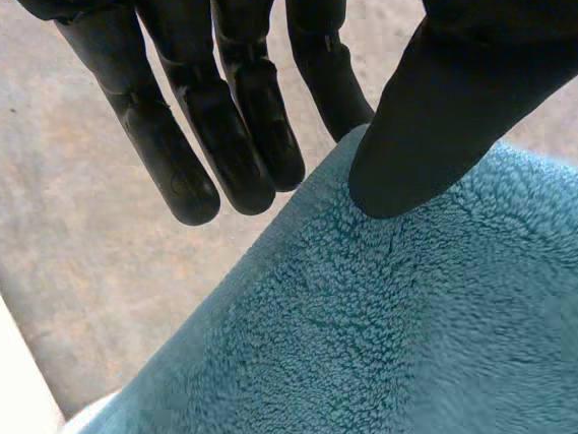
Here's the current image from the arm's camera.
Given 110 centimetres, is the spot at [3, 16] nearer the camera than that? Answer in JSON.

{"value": true}

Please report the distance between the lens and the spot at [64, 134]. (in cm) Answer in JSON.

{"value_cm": 62.4}

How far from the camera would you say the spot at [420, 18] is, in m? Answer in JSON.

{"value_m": 0.726}

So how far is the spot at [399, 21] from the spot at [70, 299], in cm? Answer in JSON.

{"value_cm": 73.9}

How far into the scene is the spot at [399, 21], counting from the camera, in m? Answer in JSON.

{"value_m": 0.720}

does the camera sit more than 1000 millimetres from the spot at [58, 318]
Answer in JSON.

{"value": false}

